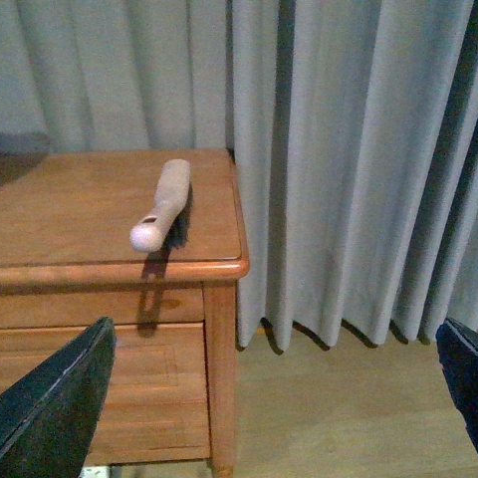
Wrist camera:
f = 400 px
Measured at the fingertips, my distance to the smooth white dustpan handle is two hundred sixty millimetres.
